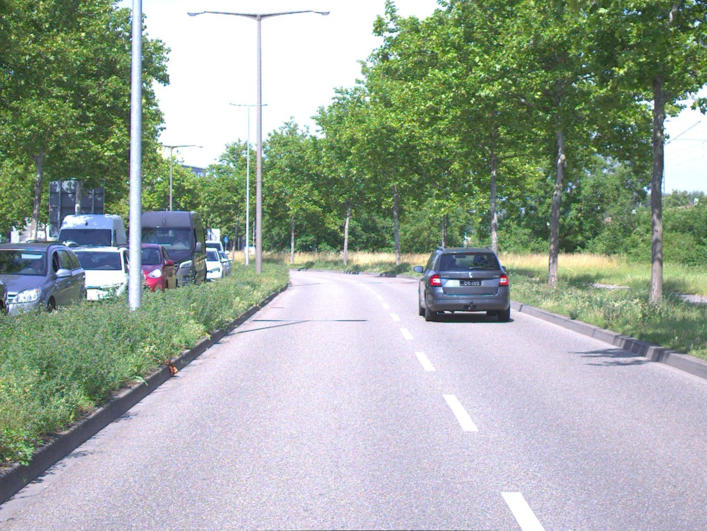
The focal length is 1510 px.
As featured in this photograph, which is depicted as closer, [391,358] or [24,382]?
[24,382]

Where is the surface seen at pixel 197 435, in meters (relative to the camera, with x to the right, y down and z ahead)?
(-1.29, 1.40, 12.54)

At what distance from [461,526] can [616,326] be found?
16.7 metres

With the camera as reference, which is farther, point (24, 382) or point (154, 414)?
point (154, 414)

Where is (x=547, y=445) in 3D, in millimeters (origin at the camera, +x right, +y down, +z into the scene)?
(1511, 1395, 11811)

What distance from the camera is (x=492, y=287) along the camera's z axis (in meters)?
28.5

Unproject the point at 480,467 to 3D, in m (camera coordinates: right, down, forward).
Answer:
(0.90, 1.41, 10.65)

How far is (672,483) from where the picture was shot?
32.8 feet

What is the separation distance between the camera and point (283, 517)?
867 centimetres

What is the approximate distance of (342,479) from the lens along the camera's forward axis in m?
10.1

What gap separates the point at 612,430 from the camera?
41.8 feet

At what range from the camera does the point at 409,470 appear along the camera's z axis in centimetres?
1061

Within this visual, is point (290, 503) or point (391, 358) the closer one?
point (290, 503)

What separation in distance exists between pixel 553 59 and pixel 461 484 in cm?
3435

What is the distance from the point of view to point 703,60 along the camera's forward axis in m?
27.6

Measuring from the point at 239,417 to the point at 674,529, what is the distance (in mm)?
6127

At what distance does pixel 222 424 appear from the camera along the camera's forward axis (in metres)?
13.3

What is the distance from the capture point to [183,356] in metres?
18.5

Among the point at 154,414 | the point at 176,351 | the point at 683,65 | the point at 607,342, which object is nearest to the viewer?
the point at 154,414

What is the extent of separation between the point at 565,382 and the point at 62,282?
9727 millimetres

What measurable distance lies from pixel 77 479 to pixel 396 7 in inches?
1400

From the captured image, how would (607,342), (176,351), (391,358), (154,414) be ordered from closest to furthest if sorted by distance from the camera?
1. (154,414)
2. (176,351)
3. (391,358)
4. (607,342)

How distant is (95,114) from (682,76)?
1233 inches
